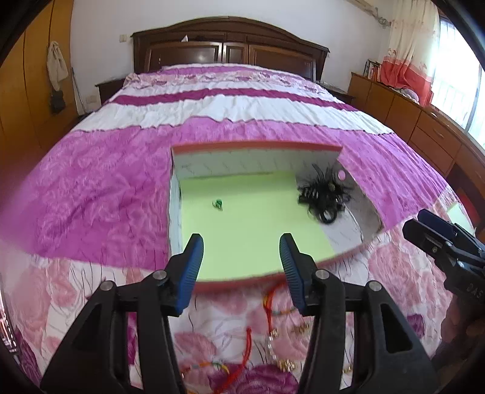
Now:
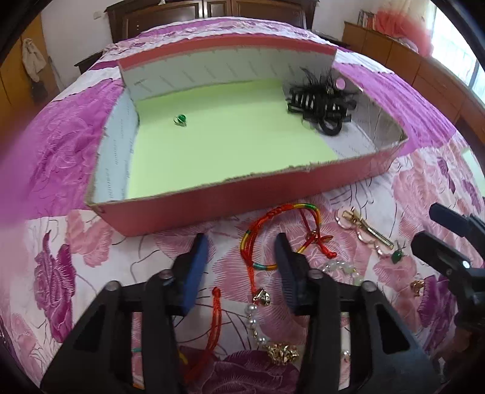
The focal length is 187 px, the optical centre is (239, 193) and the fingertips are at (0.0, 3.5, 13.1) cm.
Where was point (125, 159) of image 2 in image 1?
[177, 234]
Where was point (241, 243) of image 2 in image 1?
[264, 301]
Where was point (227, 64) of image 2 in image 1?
[257, 160]
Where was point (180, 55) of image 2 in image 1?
[223, 151]
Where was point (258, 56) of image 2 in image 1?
[281, 155]
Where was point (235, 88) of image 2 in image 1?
[260, 179]
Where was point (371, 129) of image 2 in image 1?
[359, 215]
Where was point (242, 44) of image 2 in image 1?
[271, 146]
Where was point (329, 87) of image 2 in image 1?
[332, 184]
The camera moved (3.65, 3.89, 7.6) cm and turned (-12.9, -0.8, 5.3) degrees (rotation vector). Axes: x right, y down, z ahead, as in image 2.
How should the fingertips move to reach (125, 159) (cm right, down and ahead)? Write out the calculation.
Same point in image 1: (177, 234)
Lens distortion: too large to triangulate
Estimated depth ~ 14.9 cm
Right of the camera ~ -10.7 cm
Down from the camera ~ -3.2 cm
Offset = (right, down, depth) - fingertips = (-10.7, -3.2, 14.9) - (0.0, 3.5, 13.1) = (-10.7, -6.7, 1.8) cm
Between the fingers? no
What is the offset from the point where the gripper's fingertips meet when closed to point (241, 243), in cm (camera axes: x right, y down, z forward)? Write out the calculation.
Same point in image 1: (264, 301)
Lens distortion: too large to triangulate
Estimated depth ~ 12.1 cm
Right of the camera = (x - centre x) * depth / focal length = (241 - 239) * 12.1 / 187 = 0.1 cm
Down from the camera = (y - centre y) * depth / focal length = (243 - 193) * 12.1 / 187 = 3.2 cm
Offset = (right, down, depth) - fingertips = (0.1, 3.2, 12.1) - (0.0, 3.5, 13.1) = (0.1, -0.3, -1.0) cm
Between the fingers? yes
